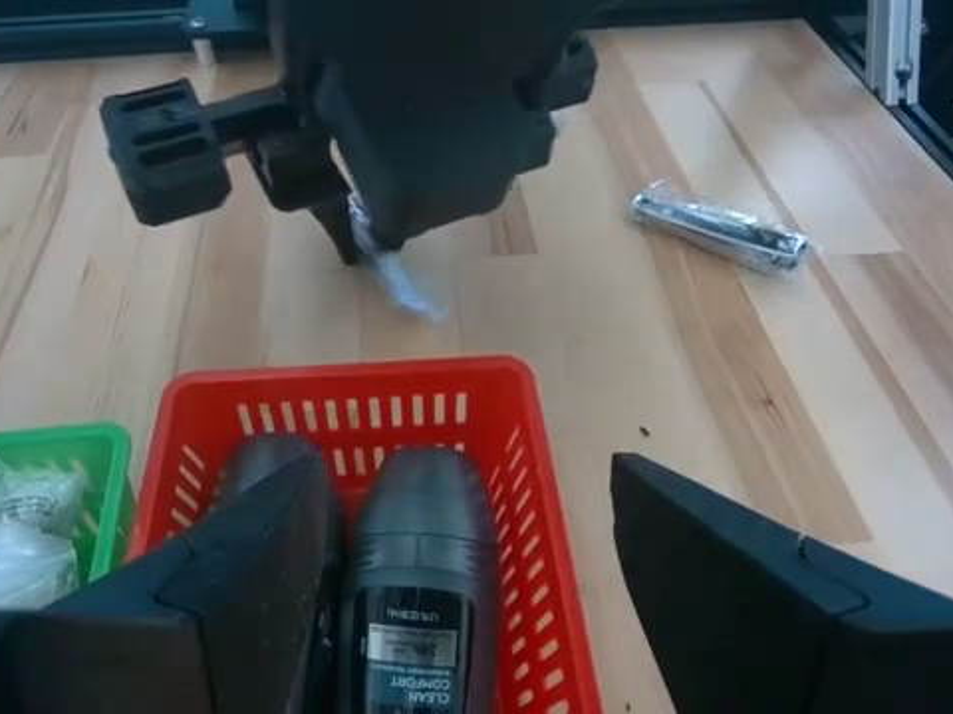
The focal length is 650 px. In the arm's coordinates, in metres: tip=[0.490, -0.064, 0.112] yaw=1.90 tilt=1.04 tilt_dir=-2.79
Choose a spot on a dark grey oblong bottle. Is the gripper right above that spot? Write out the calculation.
Dark grey oblong bottle: at (419, 617)
Going straight down, the gripper lands at: (473, 627)
Offset right in the image ≈ -0.014 m
Offset up in the image ≈ 0.002 m
Image right, in the arm's axes = (cos(yaw), sin(yaw)) = (cos(1.90), sin(1.90)) = (-0.323, 0.946)
Image up, in the arm's axes = (-sin(yaw), cos(yaw)) = (-0.946, -0.323)
Move = offset right * image right + offset up * image up = -0.014 * (-0.323, 0.946) + 0.002 * (-0.946, -0.323) = (0.003, -0.014) m
Target = tip + move = (0.490, -0.064) + (0.003, -0.014) = (0.493, -0.078) m
Length of the move = sqrt(0.003^2 + (-0.014)^2) = 0.014 m
Lined up (within 0.02 m)? 0.014 < 0.02, so yes
